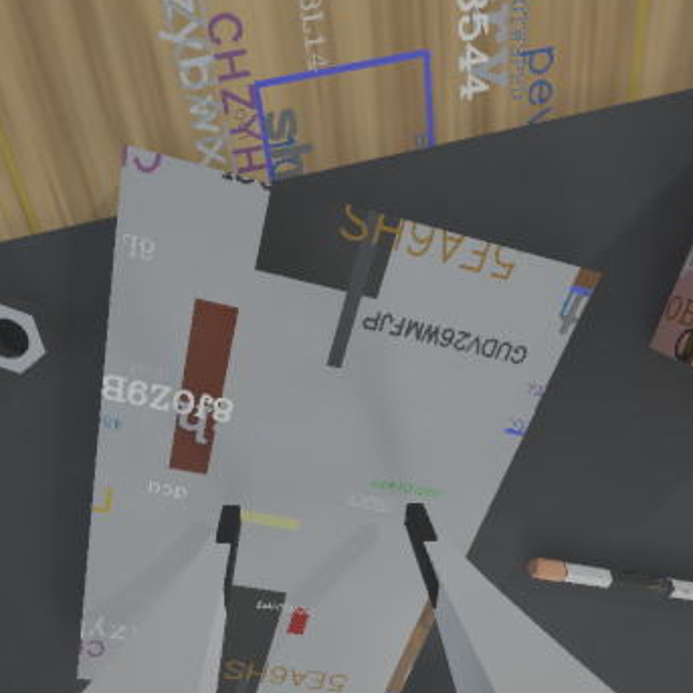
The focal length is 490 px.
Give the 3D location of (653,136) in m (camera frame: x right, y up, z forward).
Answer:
(0.087, 0.058, 0.160)

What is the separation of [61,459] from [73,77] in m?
0.118

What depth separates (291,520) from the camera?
166 mm

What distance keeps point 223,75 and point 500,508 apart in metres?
0.173

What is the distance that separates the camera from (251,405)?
152 millimetres

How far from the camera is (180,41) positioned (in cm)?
13.8

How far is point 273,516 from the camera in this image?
0.541 ft

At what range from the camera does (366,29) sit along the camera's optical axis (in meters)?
0.144

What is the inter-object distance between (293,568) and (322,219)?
121 mm

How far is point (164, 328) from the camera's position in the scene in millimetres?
141

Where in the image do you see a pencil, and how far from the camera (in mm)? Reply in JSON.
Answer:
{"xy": [657, 584], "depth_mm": 207}

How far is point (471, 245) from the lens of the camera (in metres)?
0.147

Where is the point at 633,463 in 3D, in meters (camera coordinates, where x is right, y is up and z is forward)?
(0.109, -0.047, 0.195)

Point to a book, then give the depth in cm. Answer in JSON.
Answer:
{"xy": [304, 419], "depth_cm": 15.6}

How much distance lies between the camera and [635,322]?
0.177 m
